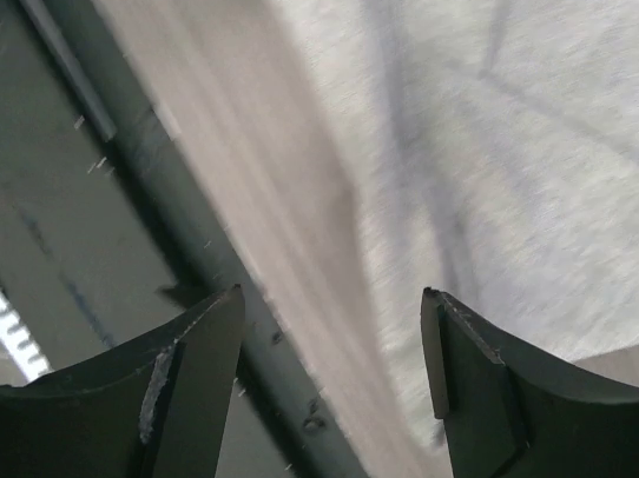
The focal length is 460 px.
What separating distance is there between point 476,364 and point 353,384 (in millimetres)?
161

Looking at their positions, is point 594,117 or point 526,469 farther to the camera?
point 594,117

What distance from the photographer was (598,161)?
19.2 cm

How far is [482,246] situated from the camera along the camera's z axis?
8.37 inches

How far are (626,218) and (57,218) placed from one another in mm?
283

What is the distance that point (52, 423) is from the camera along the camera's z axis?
0.177 ft

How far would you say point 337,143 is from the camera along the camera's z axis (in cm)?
21.6

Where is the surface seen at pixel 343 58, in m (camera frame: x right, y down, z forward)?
(0.011, -0.081, 0.206)

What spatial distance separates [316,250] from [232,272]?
5.8cm

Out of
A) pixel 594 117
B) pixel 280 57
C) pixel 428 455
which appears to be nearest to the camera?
pixel 594 117

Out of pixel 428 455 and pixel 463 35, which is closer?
pixel 463 35

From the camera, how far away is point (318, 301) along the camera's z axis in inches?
9.40

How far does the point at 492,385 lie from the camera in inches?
3.36

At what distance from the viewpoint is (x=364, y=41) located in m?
0.202

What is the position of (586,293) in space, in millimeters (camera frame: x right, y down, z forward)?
(122, 25, 204)

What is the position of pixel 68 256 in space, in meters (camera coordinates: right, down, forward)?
(-0.138, 0.009, 0.260)

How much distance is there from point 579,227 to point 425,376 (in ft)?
0.341

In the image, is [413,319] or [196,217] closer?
[413,319]

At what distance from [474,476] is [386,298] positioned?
136 millimetres

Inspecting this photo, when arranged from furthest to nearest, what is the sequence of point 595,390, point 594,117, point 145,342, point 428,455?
1. point 428,455
2. point 594,117
3. point 145,342
4. point 595,390

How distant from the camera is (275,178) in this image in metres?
0.227

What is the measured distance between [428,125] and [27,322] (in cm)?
25.1

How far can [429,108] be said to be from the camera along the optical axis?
20.3 cm
